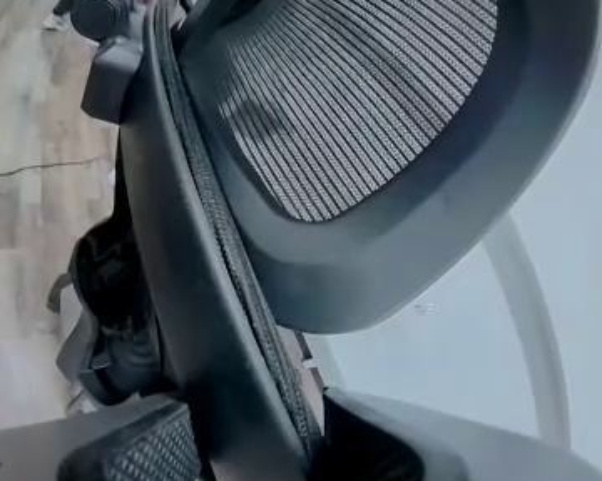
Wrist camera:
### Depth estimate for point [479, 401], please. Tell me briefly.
About 113.9 centimeters.

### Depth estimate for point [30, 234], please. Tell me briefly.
About 65.5 centimeters.

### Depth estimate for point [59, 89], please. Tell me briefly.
About 98.7 centimeters.

